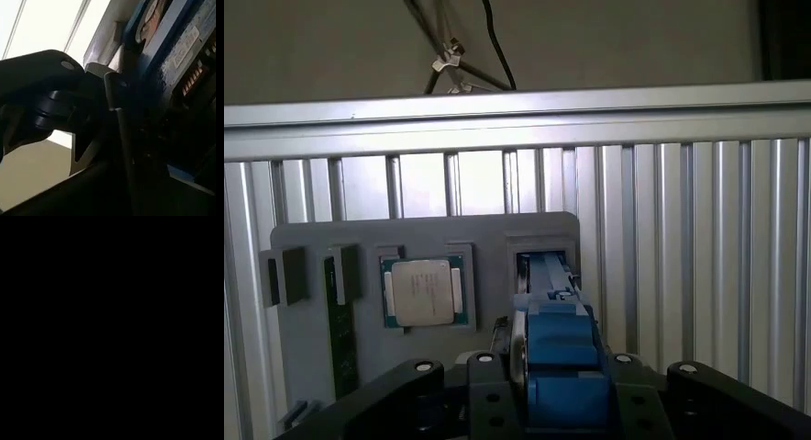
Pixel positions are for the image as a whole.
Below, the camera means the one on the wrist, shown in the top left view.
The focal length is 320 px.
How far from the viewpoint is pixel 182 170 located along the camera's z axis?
0.11 meters

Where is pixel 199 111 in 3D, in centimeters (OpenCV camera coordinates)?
(3.2, 0.1, 10.7)

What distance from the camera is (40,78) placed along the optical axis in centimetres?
10.0

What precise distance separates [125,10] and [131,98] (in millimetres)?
117

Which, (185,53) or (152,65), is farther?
(152,65)

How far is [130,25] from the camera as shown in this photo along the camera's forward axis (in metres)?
0.20

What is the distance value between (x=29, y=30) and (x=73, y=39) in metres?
0.03

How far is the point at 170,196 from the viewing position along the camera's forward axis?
0.08m

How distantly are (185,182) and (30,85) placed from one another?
5.5 cm

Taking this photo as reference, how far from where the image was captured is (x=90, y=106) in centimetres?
11.3

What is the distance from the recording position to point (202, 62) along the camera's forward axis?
10.4cm

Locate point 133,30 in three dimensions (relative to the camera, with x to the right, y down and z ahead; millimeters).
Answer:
(15, -47, 189)

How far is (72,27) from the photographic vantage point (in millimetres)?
233

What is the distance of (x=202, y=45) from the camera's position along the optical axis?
0.10 metres

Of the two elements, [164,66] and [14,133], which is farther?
[164,66]

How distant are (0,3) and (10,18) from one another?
12 millimetres

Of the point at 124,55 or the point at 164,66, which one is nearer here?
the point at 164,66
